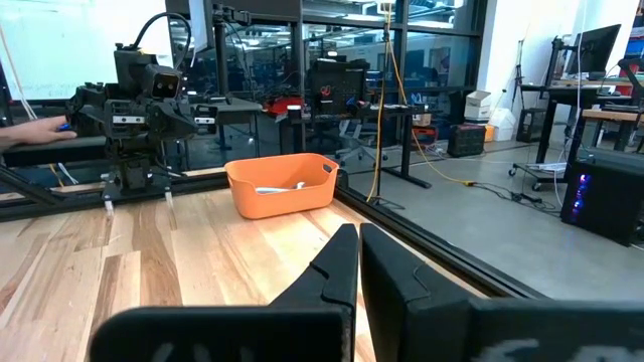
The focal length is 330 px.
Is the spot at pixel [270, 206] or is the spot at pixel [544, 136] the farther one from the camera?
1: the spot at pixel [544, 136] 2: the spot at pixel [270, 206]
1
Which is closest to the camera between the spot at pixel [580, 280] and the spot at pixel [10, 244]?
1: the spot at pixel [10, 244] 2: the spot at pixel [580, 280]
1
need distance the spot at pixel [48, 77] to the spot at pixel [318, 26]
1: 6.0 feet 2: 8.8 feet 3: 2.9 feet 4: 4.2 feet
2
